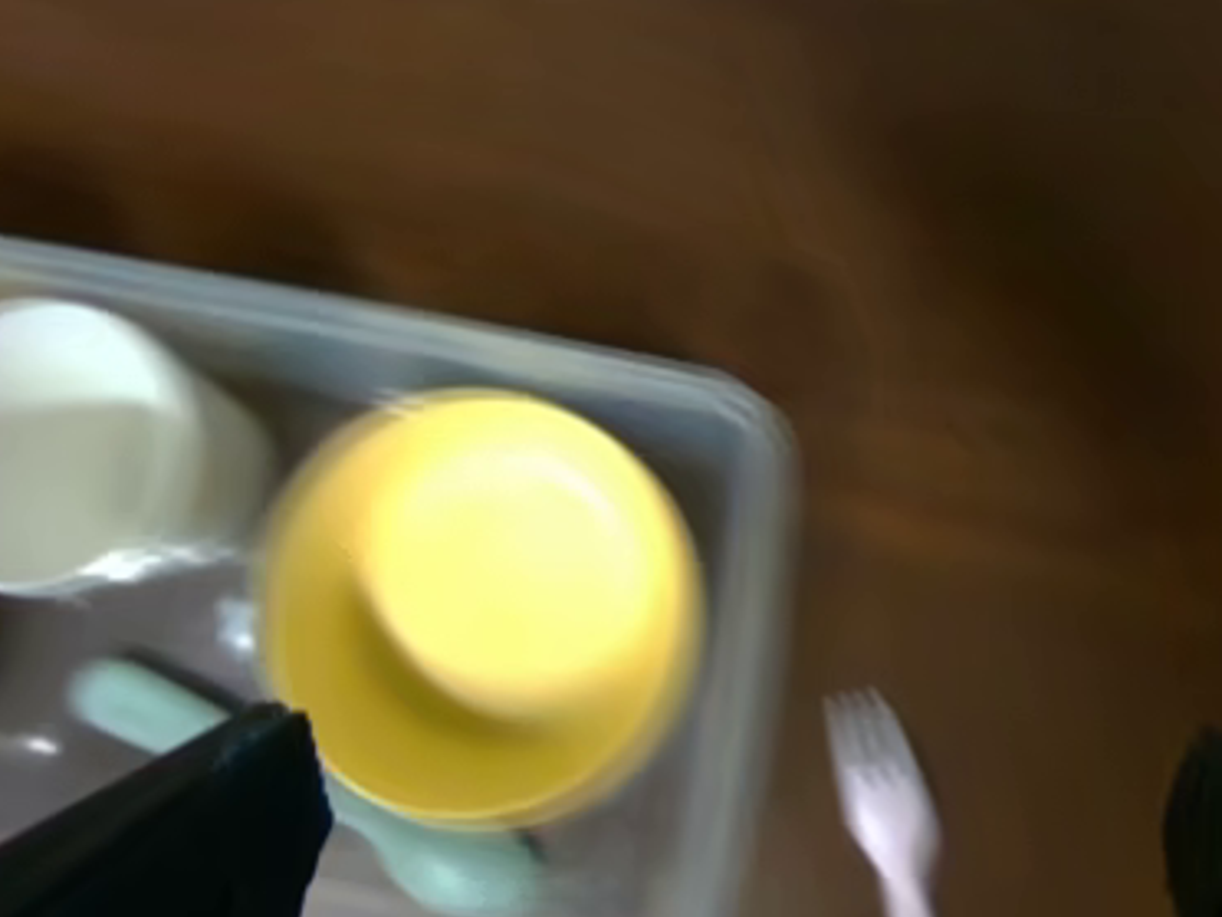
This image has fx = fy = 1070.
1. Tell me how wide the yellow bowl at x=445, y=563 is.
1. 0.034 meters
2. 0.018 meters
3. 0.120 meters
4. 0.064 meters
3
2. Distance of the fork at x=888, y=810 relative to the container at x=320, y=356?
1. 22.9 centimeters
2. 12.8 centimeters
1
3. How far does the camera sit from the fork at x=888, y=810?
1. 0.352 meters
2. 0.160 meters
1
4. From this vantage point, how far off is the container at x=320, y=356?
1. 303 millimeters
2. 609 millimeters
1
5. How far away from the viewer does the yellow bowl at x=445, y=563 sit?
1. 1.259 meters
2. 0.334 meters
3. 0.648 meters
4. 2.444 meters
2
